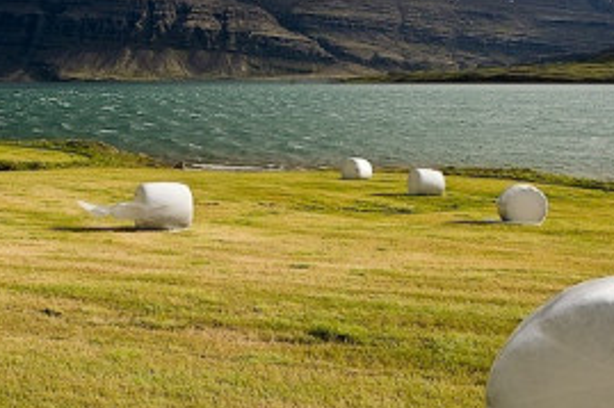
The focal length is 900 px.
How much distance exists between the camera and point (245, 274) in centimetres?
2449

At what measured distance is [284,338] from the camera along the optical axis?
1738cm

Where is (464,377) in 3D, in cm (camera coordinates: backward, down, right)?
(-1551, 284, 254)

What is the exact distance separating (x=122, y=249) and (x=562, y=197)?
4088cm

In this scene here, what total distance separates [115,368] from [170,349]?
1645 mm

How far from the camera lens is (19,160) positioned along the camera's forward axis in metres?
71.9

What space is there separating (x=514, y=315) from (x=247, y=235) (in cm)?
1632

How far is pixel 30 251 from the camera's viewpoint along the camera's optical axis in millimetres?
27319

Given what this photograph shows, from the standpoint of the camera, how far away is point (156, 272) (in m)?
24.2

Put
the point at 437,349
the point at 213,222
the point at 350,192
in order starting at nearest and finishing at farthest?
1. the point at 437,349
2. the point at 213,222
3. the point at 350,192

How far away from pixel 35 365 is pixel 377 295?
9.61 meters

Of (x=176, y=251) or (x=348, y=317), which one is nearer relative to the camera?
(x=348, y=317)

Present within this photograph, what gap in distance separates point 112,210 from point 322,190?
26.7 metres

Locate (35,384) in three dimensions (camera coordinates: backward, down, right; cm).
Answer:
(-1336, 272, -409)

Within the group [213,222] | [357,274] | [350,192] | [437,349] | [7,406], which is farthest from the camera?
[350,192]

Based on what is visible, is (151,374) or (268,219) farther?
(268,219)

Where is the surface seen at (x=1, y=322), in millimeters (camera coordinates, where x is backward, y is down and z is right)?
(-17361, 2362, -6033)

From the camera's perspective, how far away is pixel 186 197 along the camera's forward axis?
35105 mm

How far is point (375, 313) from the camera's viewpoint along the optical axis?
1952 centimetres

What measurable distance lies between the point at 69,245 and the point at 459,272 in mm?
12544

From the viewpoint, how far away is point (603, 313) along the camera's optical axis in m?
9.69

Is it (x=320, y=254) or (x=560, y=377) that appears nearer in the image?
(x=560, y=377)

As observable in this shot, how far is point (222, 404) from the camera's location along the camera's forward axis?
1319 cm
